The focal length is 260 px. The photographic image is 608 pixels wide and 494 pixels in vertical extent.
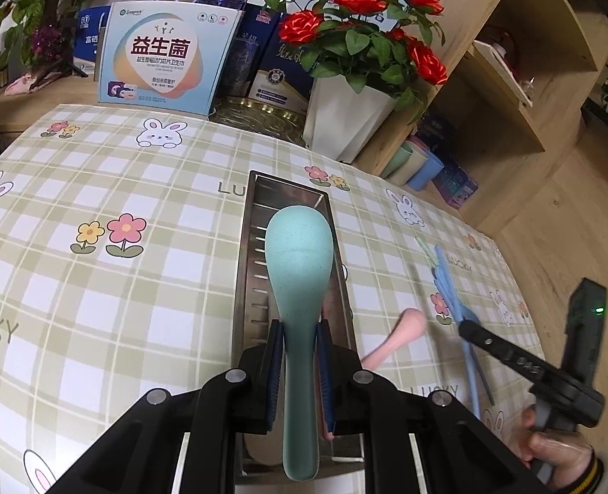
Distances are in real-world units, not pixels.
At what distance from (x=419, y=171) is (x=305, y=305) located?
2.003 feet

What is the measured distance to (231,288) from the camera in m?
0.22

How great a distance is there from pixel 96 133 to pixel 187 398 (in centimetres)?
40.7

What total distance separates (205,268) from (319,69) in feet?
1.13

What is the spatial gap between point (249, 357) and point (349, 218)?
0.31 m

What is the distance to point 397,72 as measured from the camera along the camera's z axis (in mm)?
319

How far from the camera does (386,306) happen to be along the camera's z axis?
0.29 metres

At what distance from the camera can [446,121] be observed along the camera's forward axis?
69.2 cm

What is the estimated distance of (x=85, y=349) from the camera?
0.431 ft

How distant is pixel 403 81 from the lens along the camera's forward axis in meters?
0.33

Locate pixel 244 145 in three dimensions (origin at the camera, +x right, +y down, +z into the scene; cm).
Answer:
(-9.4, -16.2, 38.6)

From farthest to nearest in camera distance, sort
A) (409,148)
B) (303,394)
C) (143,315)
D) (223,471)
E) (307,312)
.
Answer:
1. (409,148)
2. (143,315)
3. (307,312)
4. (303,394)
5. (223,471)

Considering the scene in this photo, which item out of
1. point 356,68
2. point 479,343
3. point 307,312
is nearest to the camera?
point 307,312

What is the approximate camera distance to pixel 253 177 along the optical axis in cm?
27.2

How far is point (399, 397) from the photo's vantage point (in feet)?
0.21

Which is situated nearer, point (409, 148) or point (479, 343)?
point (479, 343)

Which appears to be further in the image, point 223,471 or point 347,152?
point 347,152

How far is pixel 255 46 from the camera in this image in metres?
0.46

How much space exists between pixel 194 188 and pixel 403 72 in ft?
1.16

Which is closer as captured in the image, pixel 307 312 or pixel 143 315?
pixel 307 312

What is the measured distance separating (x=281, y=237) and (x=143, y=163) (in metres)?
0.25

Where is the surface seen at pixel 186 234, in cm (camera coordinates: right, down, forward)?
(-11.5, -1.3, 23.8)

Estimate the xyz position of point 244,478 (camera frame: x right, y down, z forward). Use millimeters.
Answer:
(-32, 126, 99)
